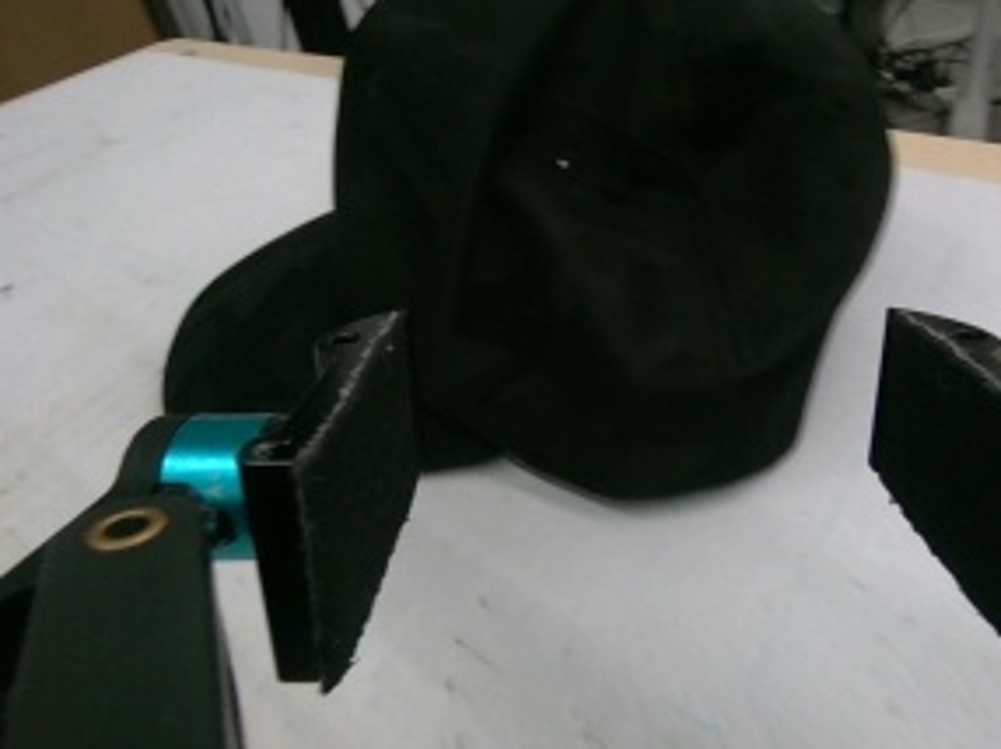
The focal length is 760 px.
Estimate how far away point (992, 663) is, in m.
0.157
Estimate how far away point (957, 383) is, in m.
0.086
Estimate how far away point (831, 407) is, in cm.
22.0
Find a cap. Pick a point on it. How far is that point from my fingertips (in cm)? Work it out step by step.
Where the fingertips would meet: at (629, 372), depth ≈ 11.2 cm
Cap: at (614, 148), depth ≈ 19.0 cm
Ahead = object depth - fingertip depth = 19.0 - 11.2 = 7.8 cm
Right of the fingertips ≈ 0.2 cm
Down from the fingertips ≈ -5.1 cm
Distance = √(ahead² + right² + down²) = √(7.8² + 0.2² + (-5.1)²) = 9.3 cm
